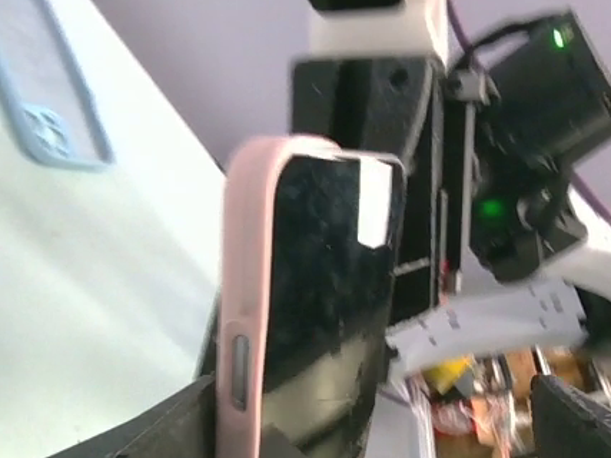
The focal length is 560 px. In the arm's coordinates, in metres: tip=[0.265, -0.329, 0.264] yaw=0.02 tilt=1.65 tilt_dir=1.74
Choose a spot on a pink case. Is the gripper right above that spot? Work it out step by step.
Pink case: pixel (255, 171)
Spot straight below the gripper: (258, 420)
Offset right in the picture: about -0.055 m
Offset up in the picture: about 0.029 m
Picture right, in the arm's axes = (cos(yaw), sin(yaw)) = (cos(0.02), sin(0.02)) = (1.000, 0.020)
Picture up, in the arm's axes = (-sin(yaw), cos(yaw)) = (-0.020, 1.000)
Move = offset right * picture right + offset up * picture up = -0.055 * (1.000, 0.020) + 0.029 * (-0.020, 1.000) = (-0.056, 0.028) m
Goal = tip + move = (0.265, -0.329) + (-0.056, 0.028) = (0.209, -0.301) m
Length of the move = sqrt((-0.056)^2 + 0.028^2) = 0.063 m
Lined up (within 0.02 m)? 0.063 >= 0.02, so no
